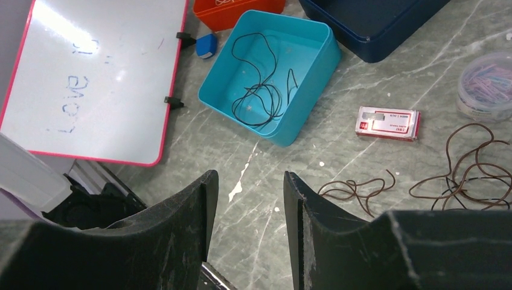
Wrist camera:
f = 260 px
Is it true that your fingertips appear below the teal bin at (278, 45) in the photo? Yep
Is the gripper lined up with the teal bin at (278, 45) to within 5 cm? Nope
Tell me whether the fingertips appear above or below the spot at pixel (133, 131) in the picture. Below
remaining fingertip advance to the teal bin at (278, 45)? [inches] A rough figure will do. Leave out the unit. 14
